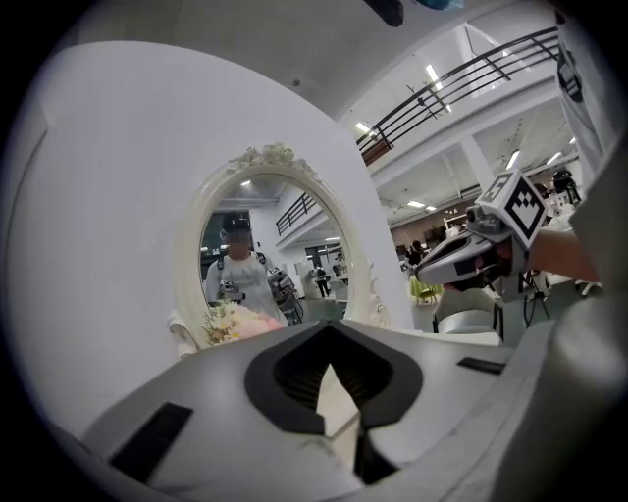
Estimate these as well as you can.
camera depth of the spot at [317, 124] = 0.629 m.
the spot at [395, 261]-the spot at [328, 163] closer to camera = The spot at [328, 163].
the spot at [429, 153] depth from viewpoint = 1.634 m.
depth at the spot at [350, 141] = 0.831 m.
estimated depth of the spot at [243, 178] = 0.339 m.
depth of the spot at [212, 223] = 0.296 m.
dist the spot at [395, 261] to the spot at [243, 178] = 0.783 m.
